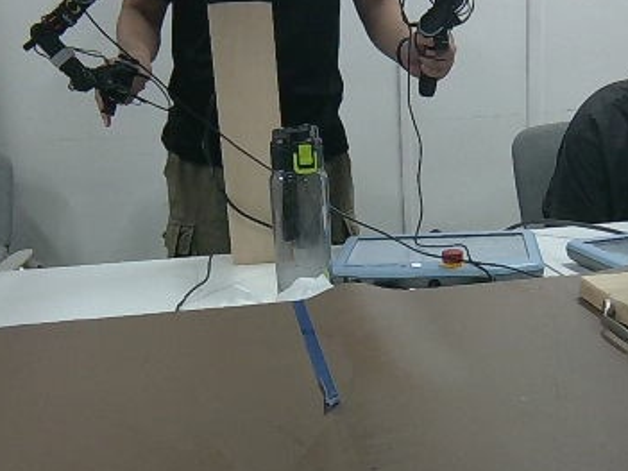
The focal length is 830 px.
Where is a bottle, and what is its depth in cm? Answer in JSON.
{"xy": [299, 208], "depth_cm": 96.8}
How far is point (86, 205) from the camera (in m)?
2.53
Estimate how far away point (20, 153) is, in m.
2.46
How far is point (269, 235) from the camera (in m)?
1.33
